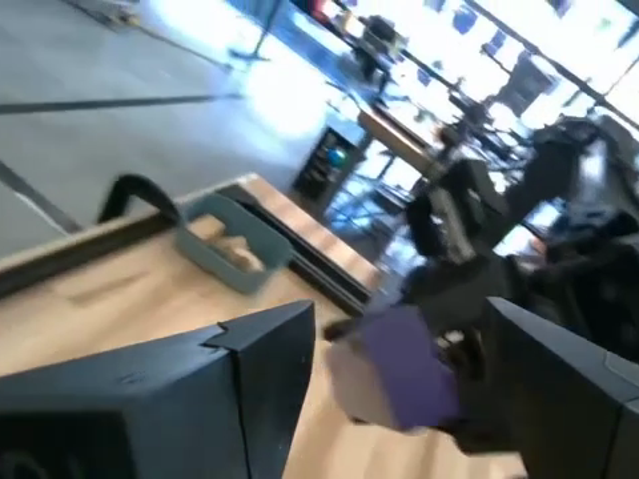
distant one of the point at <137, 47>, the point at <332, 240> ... point at <137, 47>
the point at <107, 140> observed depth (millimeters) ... 2288
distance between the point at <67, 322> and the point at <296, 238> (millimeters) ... 391
